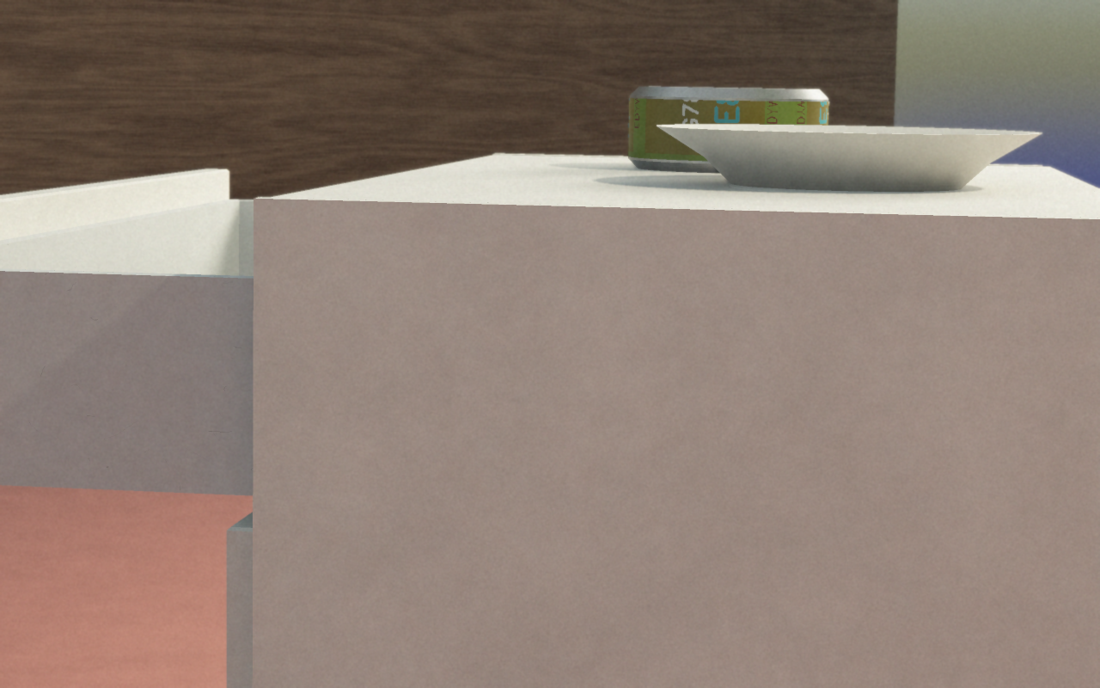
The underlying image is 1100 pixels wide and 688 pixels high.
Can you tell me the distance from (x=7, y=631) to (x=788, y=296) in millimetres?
1543

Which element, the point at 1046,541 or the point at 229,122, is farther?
the point at 229,122

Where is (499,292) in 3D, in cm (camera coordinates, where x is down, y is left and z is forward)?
(-1.5, 1.5, 67.5)

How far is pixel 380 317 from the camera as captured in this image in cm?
68.1

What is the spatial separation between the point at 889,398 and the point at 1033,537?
0.058 m

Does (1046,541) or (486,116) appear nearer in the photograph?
(1046,541)

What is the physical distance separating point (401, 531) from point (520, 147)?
468.1cm

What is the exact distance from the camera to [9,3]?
429.2 centimetres

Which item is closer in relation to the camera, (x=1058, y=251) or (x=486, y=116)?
(x=1058, y=251)

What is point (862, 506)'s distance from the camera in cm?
66.7

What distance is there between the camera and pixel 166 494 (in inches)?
108.89

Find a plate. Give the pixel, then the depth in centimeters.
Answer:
(847, 155), 78.8 centimeters

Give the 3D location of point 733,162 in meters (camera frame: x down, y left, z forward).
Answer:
(-0.065, -0.066, 0.818)

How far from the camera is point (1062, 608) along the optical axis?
66.3 cm

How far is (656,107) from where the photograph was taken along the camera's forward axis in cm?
95.1

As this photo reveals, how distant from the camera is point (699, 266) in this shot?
0.666m

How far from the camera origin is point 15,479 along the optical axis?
0.716 metres

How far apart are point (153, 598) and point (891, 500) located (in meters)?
1.637
